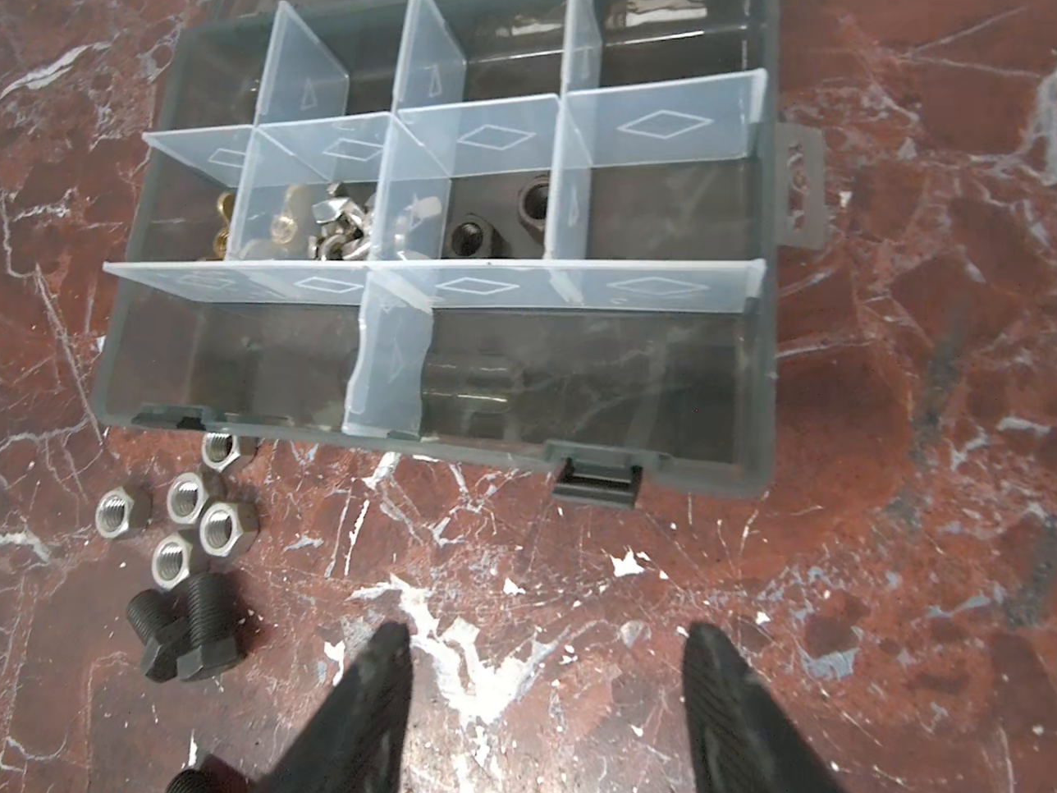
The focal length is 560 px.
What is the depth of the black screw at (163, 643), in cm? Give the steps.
True size ≈ 4.3 cm
Edges: (149, 588), (173, 677)
Apparent size = √((173 - 149)² + (677 - 588)²) = 92 px
Distance from the camera = focal length × true size / apparent size = 560 × 4.3 / 92 = 26.2 cm
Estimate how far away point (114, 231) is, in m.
0.355
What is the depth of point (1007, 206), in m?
0.211
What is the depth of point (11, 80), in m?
0.426
